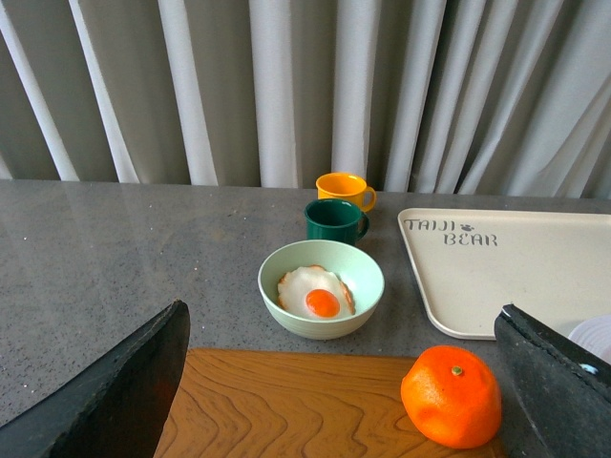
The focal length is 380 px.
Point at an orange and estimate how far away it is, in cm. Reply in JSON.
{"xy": [451, 391], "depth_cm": 27.3}
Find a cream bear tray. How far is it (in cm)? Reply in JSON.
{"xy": [480, 261], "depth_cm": 50.3}
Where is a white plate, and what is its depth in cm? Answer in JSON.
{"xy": [593, 334], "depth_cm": 36.0}
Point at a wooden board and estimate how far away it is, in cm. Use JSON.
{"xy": [244, 403], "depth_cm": 31.4}
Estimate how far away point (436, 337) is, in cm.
39.4
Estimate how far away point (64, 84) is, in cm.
61.5
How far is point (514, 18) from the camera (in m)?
0.52
